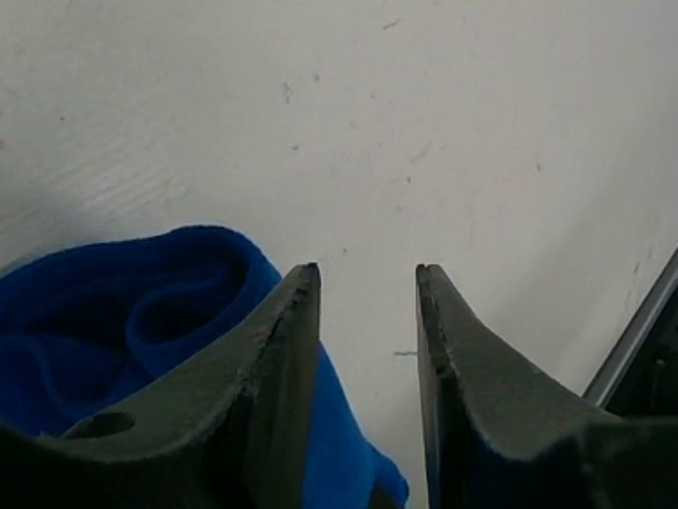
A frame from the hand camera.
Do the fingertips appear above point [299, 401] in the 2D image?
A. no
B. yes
B
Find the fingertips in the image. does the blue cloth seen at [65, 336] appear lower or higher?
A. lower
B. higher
A
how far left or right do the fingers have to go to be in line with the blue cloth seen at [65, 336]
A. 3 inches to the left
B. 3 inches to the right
A
